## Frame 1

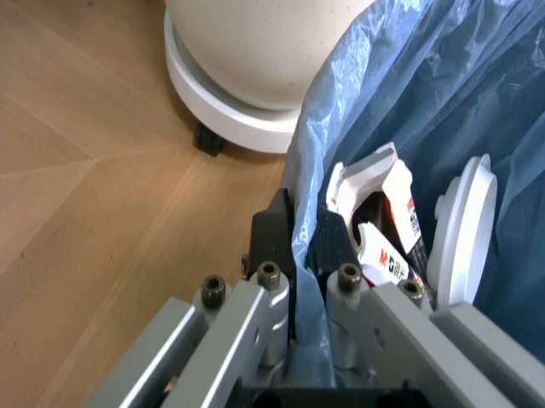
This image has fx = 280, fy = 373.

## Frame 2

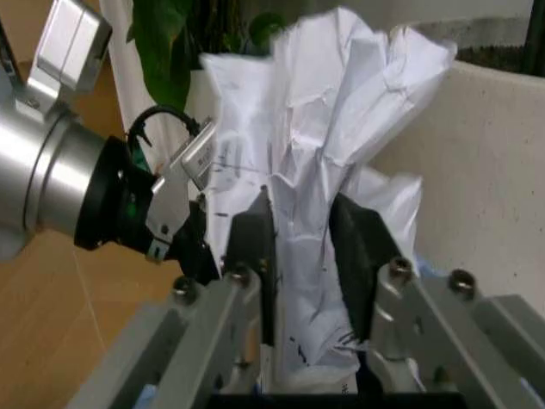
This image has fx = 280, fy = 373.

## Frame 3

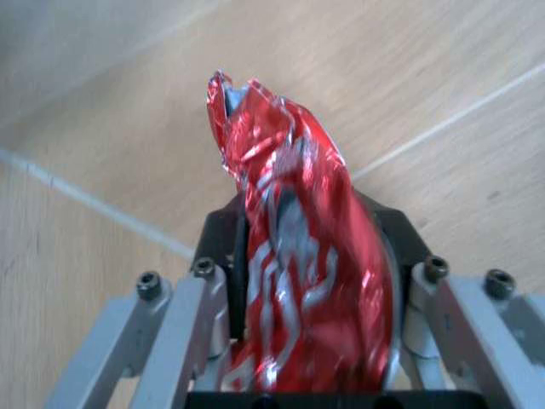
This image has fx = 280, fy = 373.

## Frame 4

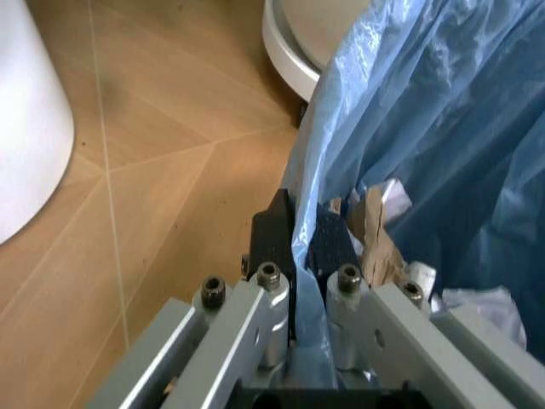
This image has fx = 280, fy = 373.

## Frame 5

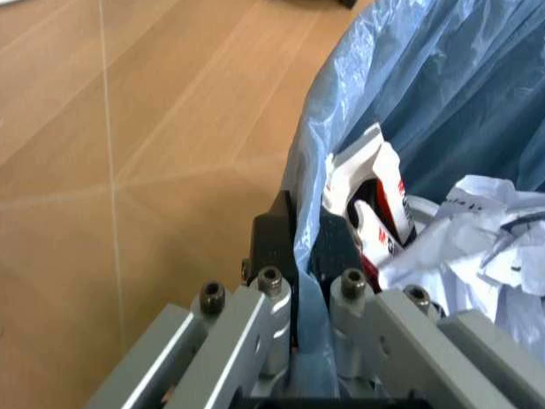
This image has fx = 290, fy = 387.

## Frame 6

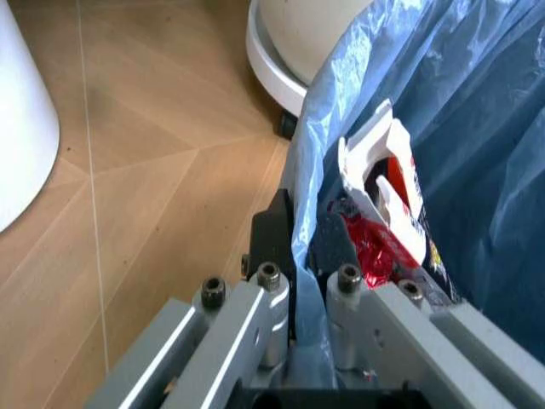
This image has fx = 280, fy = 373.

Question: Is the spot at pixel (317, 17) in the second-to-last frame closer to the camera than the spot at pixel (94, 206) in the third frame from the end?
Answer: No.

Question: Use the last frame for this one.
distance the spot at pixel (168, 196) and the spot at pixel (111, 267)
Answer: 12.9 centimeters.

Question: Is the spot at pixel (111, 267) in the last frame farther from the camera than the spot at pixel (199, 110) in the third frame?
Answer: Yes.

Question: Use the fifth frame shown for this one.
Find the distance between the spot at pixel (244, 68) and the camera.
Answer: 61.6 centimeters.

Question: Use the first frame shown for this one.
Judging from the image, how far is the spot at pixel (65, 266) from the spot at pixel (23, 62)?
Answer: 34.9 centimeters.

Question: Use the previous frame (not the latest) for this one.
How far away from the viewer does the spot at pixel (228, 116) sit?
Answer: 56.1 centimeters.

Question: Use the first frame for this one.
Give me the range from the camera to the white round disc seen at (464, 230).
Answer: 17.1 centimeters.

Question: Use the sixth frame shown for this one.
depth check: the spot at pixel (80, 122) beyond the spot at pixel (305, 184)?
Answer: Yes.

